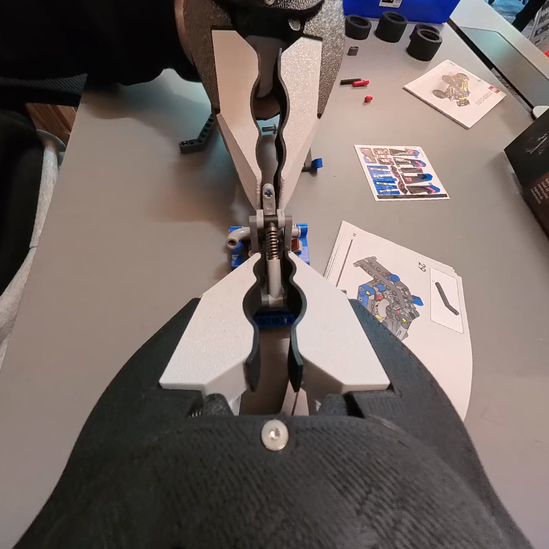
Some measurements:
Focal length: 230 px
Which one is farther, camera-wise: the surface at (334, 347) or the surface at (519, 263)?
Answer: surface at (519, 263)
Which lies at a shorter distance from the camera: the surface at (318, 450) or the surface at (226, 333)?
Answer: surface at (318, 450)
I'd like to know the distance between the surface at (468, 212) and the surface at (113, 381). Measure in inches. Leave out the unit.
Answer: 12.2
What's the depth of the surface at (113, 381) in this frame? Measure in inches. Leave out the unit.
Answer: 2.5
Please tell me the depth of the surface at (468, 212) as seen from the camera. Measure in inches. Leave out the unit.
Answer: 9.2
Find the distance between the surface at (332, 106) and the camera. Measure in inches. Leave out the unit.
Answer: 11.0
Give an estimate of the distance between the surface at (332, 106) and the surface at (519, 263). Measure in inches. Leave out the unit.
Answer: 10.2
distance the surface at (226, 333) and the surface at (334, 347)
Measure in inches. Leave out the unit.
Answer: 1.4
